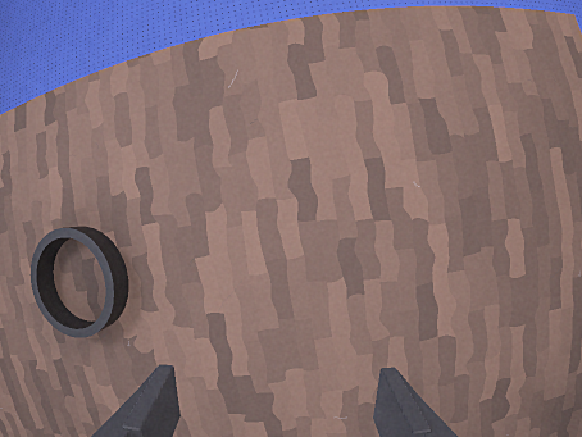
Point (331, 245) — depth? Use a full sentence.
Looking through the camera, point (331, 245) is about 0.260 m away.
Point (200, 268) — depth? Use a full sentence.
Looking through the camera, point (200, 268) is about 0.268 m away.
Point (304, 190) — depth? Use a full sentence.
Looking through the camera, point (304, 190) is about 0.261 m away.
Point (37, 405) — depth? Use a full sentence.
Looking through the camera, point (37, 405) is about 0.287 m away.
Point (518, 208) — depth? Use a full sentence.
Looking through the camera, point (518, 208) is about 0.248 m away.
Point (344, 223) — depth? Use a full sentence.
Looking through the camera, point (344, 223) is about 0.259 m away.
